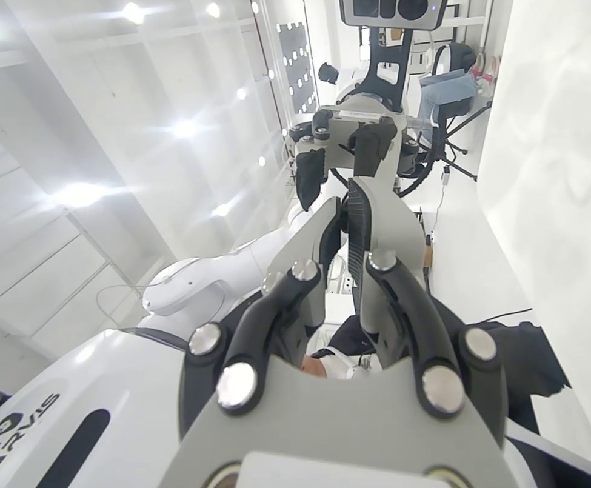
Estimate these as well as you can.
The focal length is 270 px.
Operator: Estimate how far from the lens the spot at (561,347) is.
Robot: Roughly 245 millimeters
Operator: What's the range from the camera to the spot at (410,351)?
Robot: Roughly 68 millimeters
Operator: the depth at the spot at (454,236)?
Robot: Roughly 3146 millimeters
